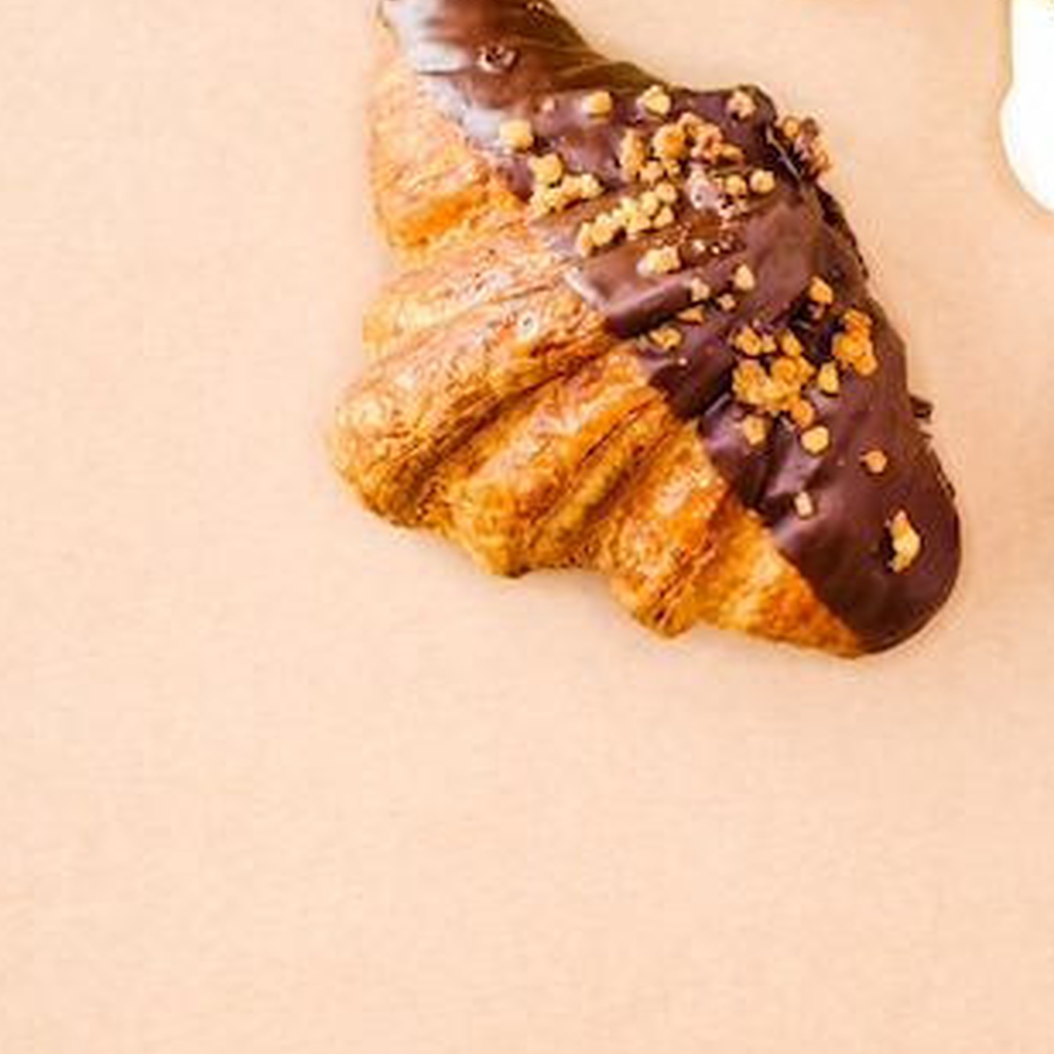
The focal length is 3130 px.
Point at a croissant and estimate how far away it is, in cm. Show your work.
Position in the image: (634, 340)
Edge pixels: (381, 5), (888, 641)
Size in pixels = √((888 − 381)² + (641 − 5)²) = 813 px
Real size ≈ 12.6 cm
Distance from the camera = focal length × real size / size in pixels = 3130 × 12.6 / 813 = 48.5 cm
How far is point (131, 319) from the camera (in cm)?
52.2
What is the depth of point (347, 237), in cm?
52.1
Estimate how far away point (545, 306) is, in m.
0.473
